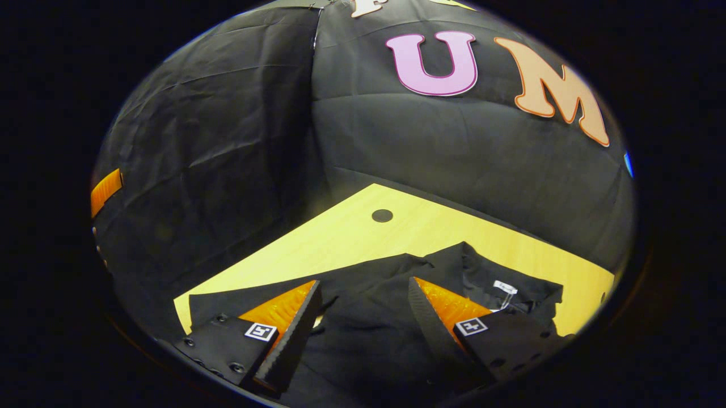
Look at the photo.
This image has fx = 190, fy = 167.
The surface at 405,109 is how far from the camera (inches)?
It's about 19.1 in away.
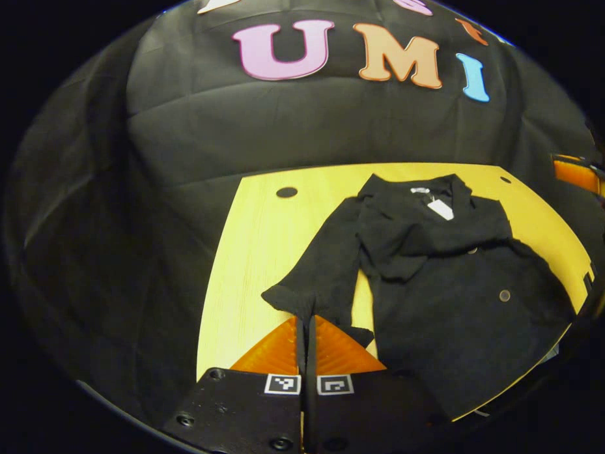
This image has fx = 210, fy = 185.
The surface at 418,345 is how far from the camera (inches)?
It's about 7.3 in away.
